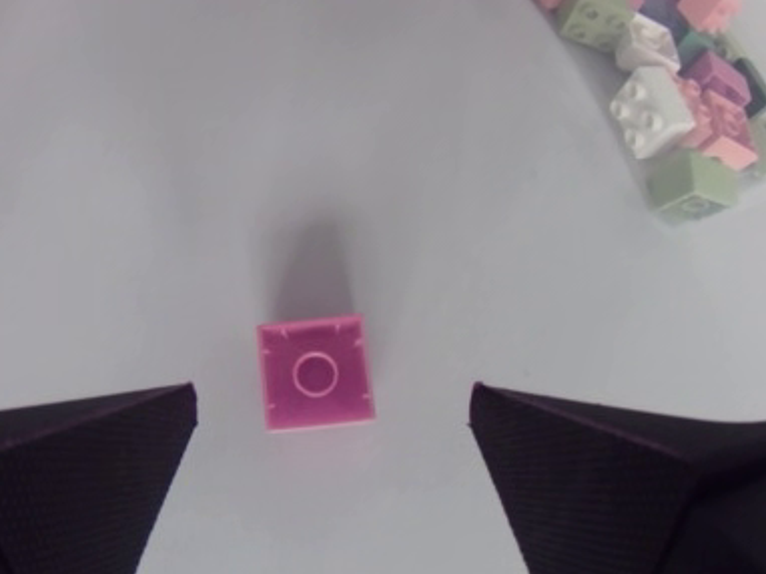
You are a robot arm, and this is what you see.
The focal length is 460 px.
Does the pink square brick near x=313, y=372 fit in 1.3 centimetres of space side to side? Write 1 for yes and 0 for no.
0
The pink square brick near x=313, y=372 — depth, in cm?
13.3 centimetres
